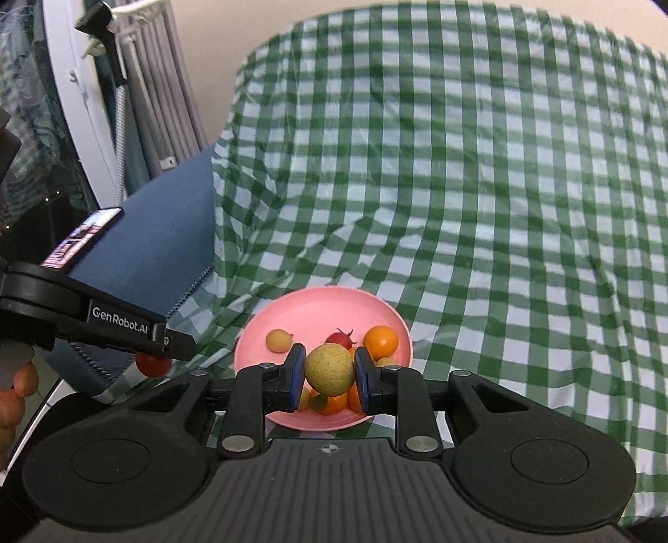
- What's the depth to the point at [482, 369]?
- 0.311 m
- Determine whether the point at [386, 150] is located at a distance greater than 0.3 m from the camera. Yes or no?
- Yes
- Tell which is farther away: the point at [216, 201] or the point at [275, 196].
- The point at [275, 196]
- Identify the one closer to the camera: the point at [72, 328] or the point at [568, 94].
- The point at [72, 328]
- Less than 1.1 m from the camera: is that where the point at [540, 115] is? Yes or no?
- Yes
